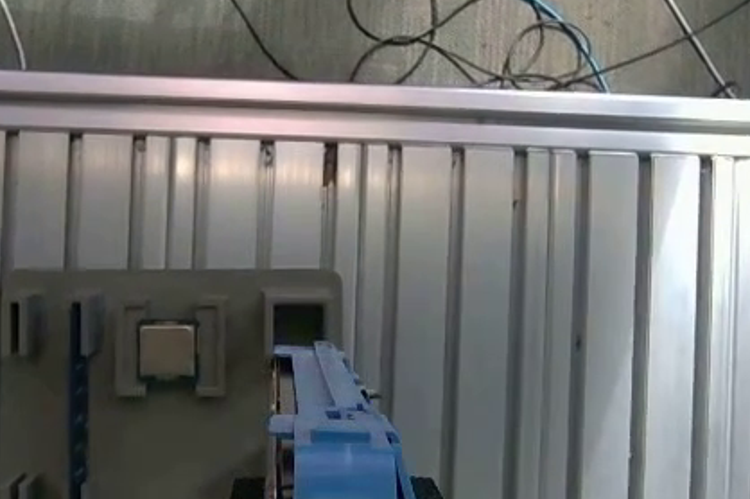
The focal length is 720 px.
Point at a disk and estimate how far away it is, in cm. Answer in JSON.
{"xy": [332, 487], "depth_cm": 11.9}
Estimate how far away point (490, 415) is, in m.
0.45
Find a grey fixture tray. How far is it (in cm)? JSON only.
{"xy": [45, 426], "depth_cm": 43.0}
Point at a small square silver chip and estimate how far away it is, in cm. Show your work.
Location: (164, 349)
Opposite edges: (139, 350), (196, 350)
Apparent span = 196 - 139 = 57 px
Physical span ≈ 3.4 cm
Distance from the camera = focal length * physical span / apparent span = 720 * 3.4 / 57 = 42.9 cm
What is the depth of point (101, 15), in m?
1.29
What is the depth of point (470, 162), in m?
0.45
